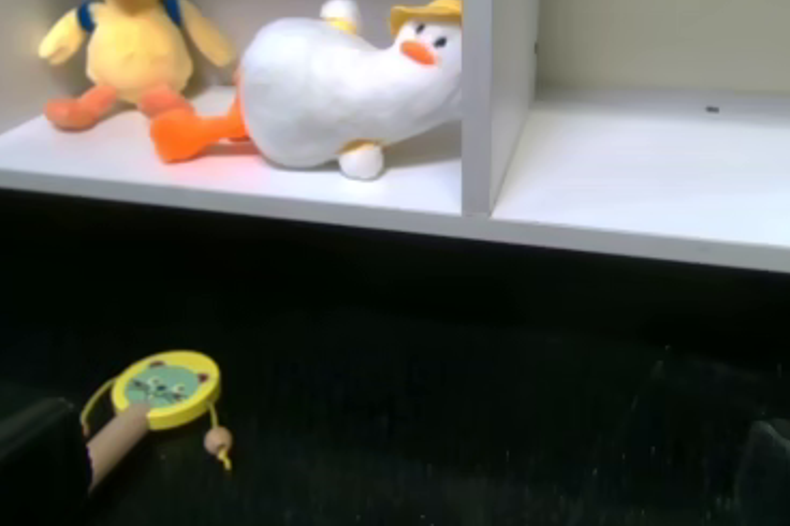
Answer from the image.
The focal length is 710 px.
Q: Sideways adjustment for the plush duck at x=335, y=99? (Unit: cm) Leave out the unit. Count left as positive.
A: 5
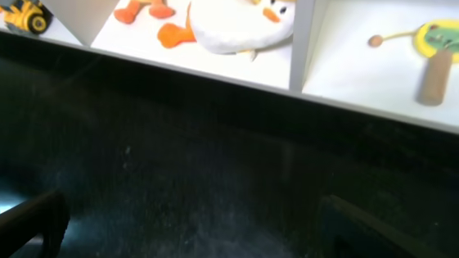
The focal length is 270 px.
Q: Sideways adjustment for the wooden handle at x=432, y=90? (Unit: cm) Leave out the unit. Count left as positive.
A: -22
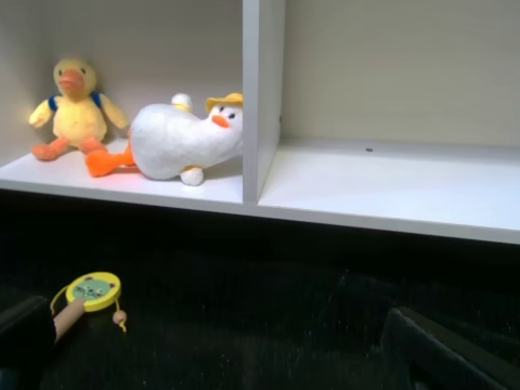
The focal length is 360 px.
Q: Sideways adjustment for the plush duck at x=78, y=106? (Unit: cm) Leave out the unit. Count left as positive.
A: 19
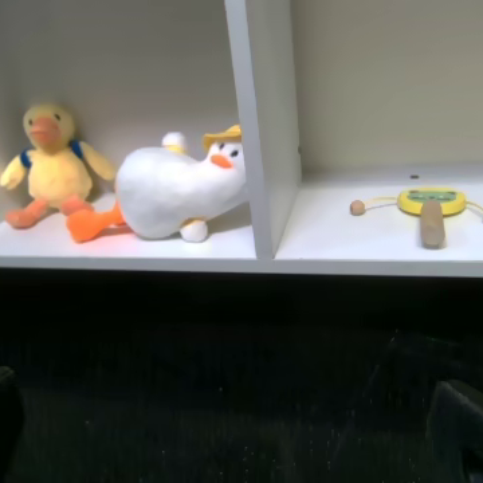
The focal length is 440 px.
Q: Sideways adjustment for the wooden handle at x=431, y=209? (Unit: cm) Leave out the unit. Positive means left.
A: -15
